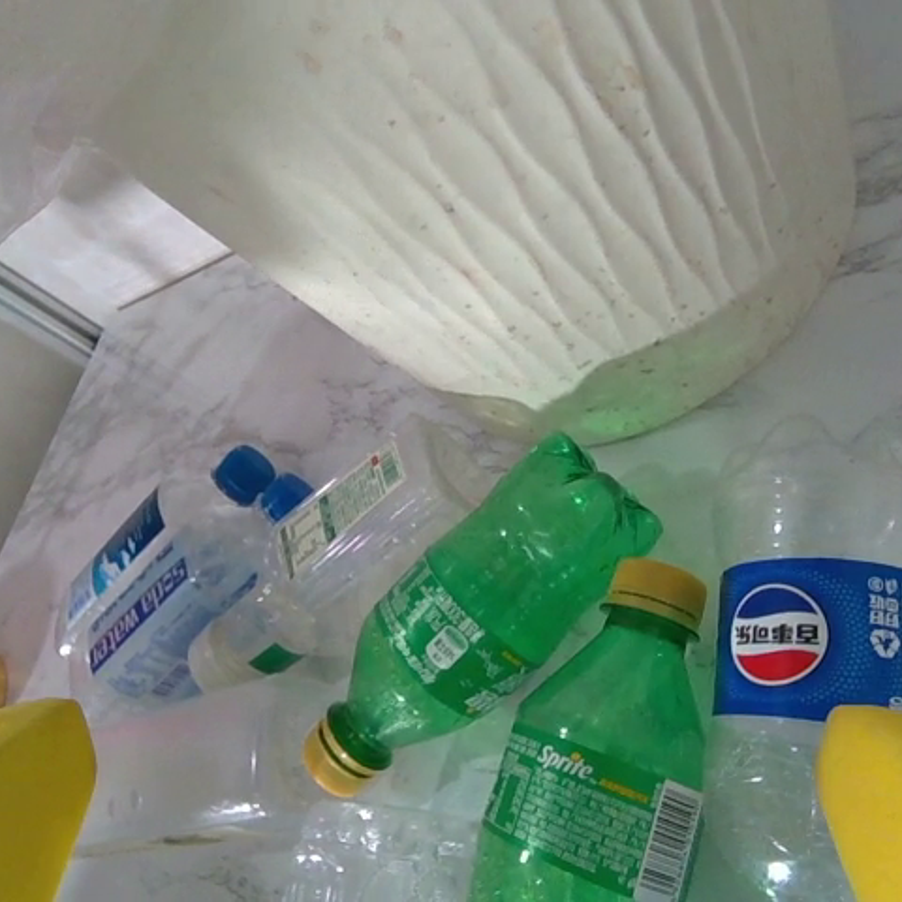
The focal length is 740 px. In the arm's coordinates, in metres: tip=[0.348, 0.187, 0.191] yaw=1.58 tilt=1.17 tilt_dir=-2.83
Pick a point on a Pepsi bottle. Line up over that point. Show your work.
Pepsi bottle: at (833, 530)
Going straight down, the gripper lands at: (770, 869)
Gap right in the picture ≈ 0.040 m
Gap up in the picture ≈ 0.075 m
Picture right, in the arm's axes = (cos(yaw), sin(yaw)) = (cos(1.58), sin(1.58)) = (-0.009, 1.000)
Picture up, in the arm's axes = (-sin(yaw), cos(yaw)) = (-1.000, -0.009)
Move = gap right * picture right + gap up * picture up = 0.040 * (-0.009, 1.000) + 0.075 * (-1.000, -0.009) = (-0.075, 0.039) m
Goal = tip + move = (0.348, 0.187) + (-0.075, 0.039) = (0.273, 0.226) m
Distance to move = sqrt((-0.075)^2 + 0.039^2) = 0.085 m
Lined up to begin with (within 0.02 m)? 0.085 >= 0.02, so no
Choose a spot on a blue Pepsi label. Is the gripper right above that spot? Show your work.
Blue Pepsi label: at (820, 634)
Going straight down, the gripper lands at: (770, 869)
Gap right in the picture ≈ 0.028 m
Gap up in the picture ≈ 0.049 m
Picture right, in the arm's axes = (cos(yaw), sin(yaw)) = (cos(1.58), sin(1.58)) = (-0.009, 1.000)
Picture up, in the arm's axes = (-sin(yaw), cos(yaw)) = (-1.000, -0.009)
Move = gap right * picture right + gap up * picture up = 0.028 * (-0.009, 1.000) + 0.049 * (-1.000, -0.009) = (-0.049, 0.028) m
Goal = tip + move = (0.348, 0.187) + (-0.049, 0.028) = (0.299, 0.215) m
Distance to move = sqrt((-0.049)^2 + 0.028^2) = 0.056 m
Lined up (within 0.02 m)? 0.056 >= 0.02, so no
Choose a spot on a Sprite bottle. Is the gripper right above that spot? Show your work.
Sprite bottle: at (594, 807)
Going straight down, the gripper lands at: (770, 869)
Gap right in the picture ≈ -0.038 m
Gap up in the picture ≈ 0.016 m
Picture right, in the arm's axes = (cos(yaw), sin(yaw)) = (cos(1.58), sin(1.58)) = (-0.009, 1.000)
Picture up, in the arm's axes = (-sin(yaw), cos(yaw)) = (-1.000, -0.009)
Move = gap right * picture right + gap up * picture up = -0.038 * (-0.009, 1.000) + 0.016 * (-1.000, -0.009) = (-0.016, -0.038) m
Goal = tip + move = (0.348, 0.187) + (-0.016, -0.038) = (0.332, 0.149) m
Distance to move = sqrt((-0.016)^2 + (-0.038)^2) = 0.041 m
Lined up (within 0.02 m)? 0.041 >= 0.02, so no
